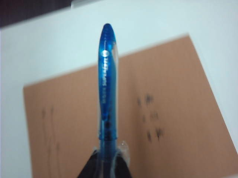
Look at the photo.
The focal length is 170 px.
If you measured straight from the pen near x=107, y=89 to the surface at x=72, y=60 with a ruler, what would you get?
A: 0.32 metres
B: 0.10 metres
C: 0.18 metres
C
Of the pen near x=107, y=89 and the surface at x=17, y=123, which has the smaller depth?
A: the surface at x=17, y=123
B: the pen near x=107, y=89
B
Between the surface at x=152, y=74 and the surface at x=41, y=118, how far is it?
A: 0.25 metres
B: 0.17 metres
C: 0.11 metres
B
